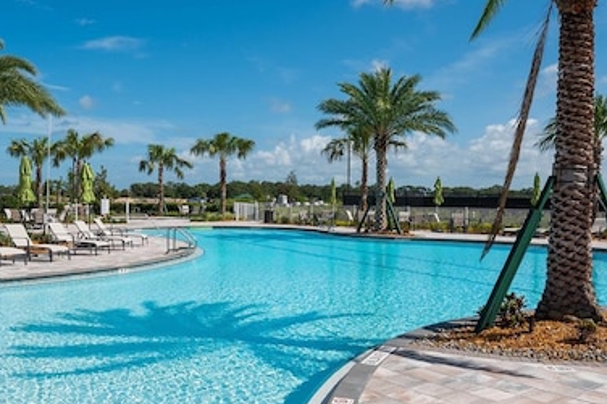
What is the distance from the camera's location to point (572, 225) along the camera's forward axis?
7.95 m

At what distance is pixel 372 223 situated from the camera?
30458mm

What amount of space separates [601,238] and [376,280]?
14.2 metres

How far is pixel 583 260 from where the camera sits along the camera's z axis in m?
7.98

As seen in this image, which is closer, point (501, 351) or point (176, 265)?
point (501, 351)

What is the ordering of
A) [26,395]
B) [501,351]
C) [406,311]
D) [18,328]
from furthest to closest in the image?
[406,311]
[18,328]
[501,351]
[26,395]

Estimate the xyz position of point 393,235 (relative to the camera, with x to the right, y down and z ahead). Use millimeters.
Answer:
(4240, 1632, 27366)

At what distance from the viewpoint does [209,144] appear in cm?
4597

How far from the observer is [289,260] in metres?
19.6

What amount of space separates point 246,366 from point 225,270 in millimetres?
9567

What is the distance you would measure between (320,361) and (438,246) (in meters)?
18.4

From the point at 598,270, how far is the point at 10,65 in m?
20.0

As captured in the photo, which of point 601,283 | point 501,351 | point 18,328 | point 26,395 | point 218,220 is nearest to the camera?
point 26,395

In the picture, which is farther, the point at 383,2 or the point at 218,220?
the point at 218,220

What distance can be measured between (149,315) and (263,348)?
2.92 m

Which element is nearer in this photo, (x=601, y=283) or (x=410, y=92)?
(x=601, y=283)

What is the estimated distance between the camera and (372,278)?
1576 centimetres

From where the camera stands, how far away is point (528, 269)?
1906 centimetres

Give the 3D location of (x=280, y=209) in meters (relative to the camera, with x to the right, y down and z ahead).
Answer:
(-1.81, 0.55, 39.63)

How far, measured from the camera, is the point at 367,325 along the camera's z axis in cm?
989

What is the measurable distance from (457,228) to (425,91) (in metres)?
8.14

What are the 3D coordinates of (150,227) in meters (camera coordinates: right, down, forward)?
(-9.15, 1.51, 31.72)

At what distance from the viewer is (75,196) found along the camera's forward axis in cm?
4207
